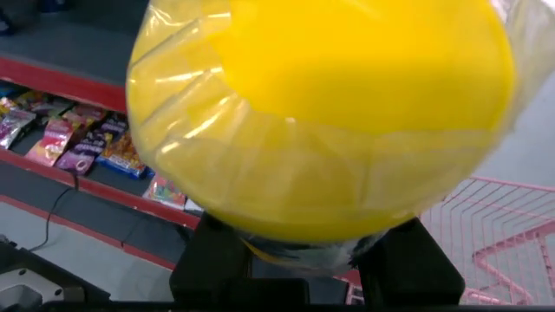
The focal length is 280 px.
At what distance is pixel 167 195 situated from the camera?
78.4 centimetres

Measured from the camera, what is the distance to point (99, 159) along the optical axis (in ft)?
2.793

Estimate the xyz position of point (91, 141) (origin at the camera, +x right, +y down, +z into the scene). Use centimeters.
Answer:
(-58.7, -5.0, 90.7)

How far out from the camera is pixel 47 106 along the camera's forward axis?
1.018 m

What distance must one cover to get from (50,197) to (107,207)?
27.8 centimetres

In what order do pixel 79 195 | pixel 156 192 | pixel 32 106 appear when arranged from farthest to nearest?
1. pixel 79 195
2. pixel 32 106
3. pixel 156 192

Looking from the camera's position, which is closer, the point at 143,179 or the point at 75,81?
the point at 75,81

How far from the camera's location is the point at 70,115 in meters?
0.955

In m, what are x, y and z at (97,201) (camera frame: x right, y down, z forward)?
(-0.767, 0.191, 1.226)

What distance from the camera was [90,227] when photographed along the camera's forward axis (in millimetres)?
1173

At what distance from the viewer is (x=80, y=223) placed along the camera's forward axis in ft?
3.892

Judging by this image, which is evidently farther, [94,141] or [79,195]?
[79,195]

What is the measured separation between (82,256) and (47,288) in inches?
40.95

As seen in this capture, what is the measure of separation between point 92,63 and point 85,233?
1.017m

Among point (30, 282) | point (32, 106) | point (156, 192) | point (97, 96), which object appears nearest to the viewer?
point (30, 282)

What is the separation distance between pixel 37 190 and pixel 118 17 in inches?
42.45

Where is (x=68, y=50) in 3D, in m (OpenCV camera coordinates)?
(-0.378, -0.196, 0.520)

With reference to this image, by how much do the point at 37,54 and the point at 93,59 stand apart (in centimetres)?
10.8

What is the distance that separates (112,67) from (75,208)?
1.012 m

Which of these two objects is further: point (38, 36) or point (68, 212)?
point (68, 212)

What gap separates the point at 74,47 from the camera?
20.73 inches

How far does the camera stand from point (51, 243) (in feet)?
4.017

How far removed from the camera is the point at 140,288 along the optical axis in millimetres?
1131
